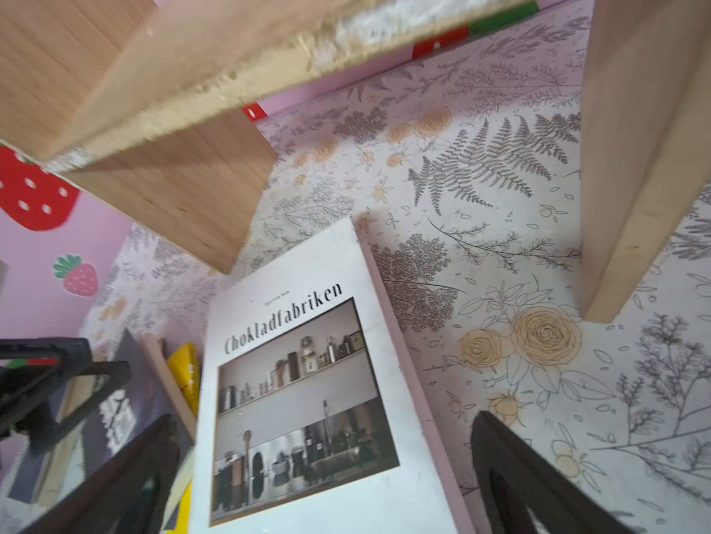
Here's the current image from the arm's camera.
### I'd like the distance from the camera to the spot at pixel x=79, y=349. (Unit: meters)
0.161 meters

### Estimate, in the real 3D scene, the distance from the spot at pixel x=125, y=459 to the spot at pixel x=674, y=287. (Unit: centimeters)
28.6 centimeters

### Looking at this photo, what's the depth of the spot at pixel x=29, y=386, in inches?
5.6 inches

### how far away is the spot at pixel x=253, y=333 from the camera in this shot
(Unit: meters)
0.270 meters

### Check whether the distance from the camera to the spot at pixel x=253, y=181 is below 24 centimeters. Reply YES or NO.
NO

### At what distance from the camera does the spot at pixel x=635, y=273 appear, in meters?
0.153 meters

